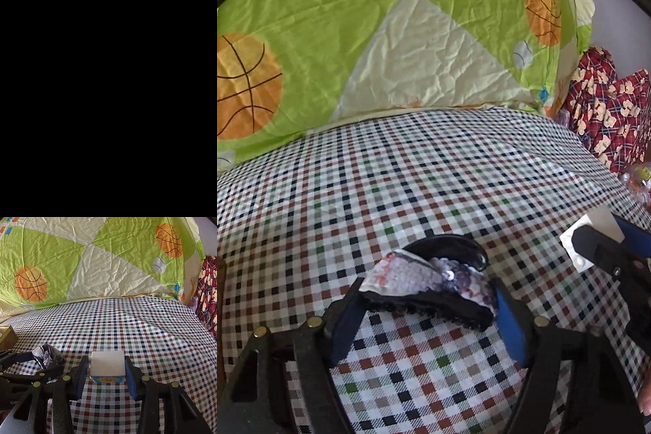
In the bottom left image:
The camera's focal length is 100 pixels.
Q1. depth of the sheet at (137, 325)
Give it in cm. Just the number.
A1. 24.2

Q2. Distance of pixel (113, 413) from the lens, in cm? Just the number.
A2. 9.6

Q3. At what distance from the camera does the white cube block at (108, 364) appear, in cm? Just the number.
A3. 10.4

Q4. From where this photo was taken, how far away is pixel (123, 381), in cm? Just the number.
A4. 10.6

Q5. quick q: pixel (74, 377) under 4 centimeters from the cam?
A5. Nope.

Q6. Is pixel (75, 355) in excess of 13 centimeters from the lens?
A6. Yep.

